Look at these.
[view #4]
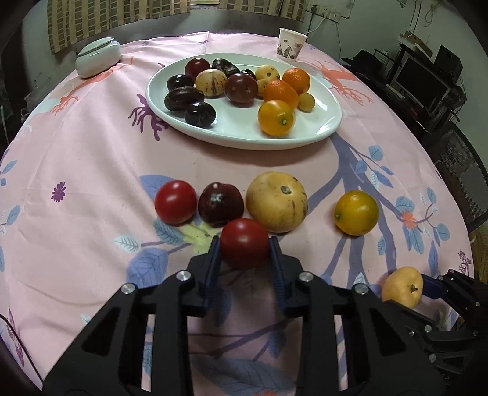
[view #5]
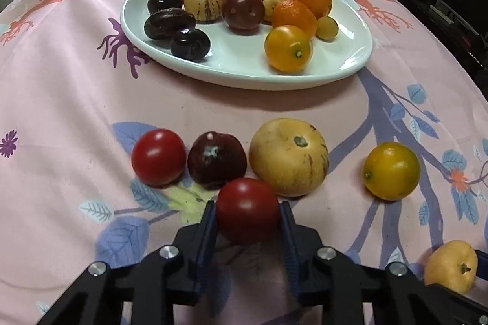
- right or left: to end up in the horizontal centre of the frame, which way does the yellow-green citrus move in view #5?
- Left
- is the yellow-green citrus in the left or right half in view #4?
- Right
